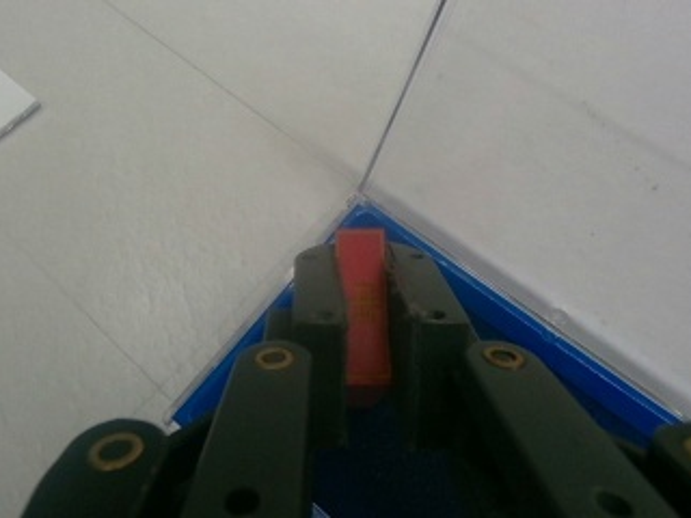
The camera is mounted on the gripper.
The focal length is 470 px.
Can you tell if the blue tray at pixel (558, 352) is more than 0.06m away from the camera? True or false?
true

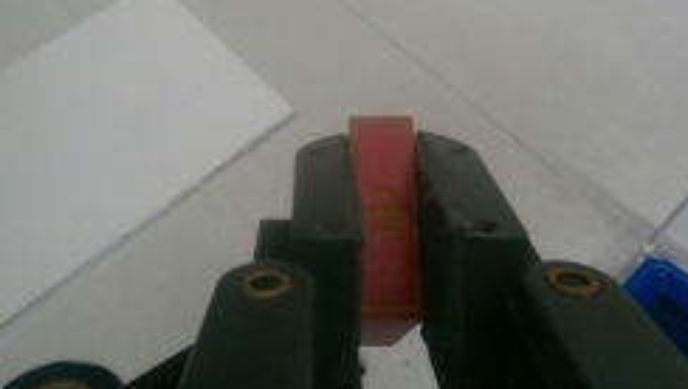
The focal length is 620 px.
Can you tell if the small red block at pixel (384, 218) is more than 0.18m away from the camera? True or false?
false

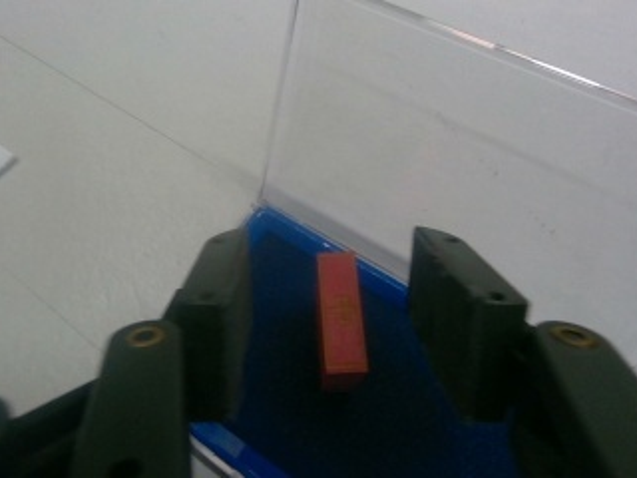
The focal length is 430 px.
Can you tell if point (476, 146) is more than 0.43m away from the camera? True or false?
false

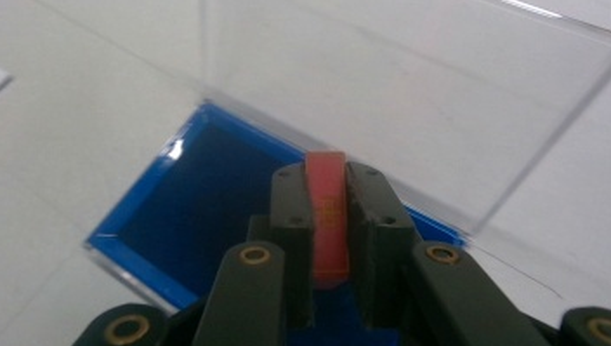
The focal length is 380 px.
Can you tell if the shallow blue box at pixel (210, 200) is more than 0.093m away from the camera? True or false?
true

